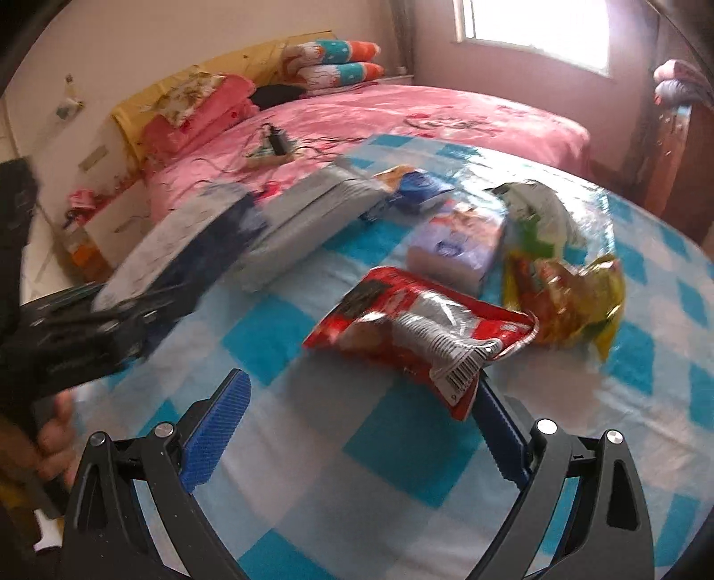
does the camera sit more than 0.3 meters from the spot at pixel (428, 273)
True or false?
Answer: False.
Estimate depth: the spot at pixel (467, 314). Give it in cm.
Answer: About 12.2 centimeters.
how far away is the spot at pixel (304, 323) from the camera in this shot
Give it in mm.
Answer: About 171 millimeters.
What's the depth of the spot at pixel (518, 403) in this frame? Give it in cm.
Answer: About 7.7 centimeters.
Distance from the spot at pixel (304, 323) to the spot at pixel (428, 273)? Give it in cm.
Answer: About 8.4 centimeters.
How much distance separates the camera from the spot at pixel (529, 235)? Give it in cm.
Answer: About 17.4 centimeters.
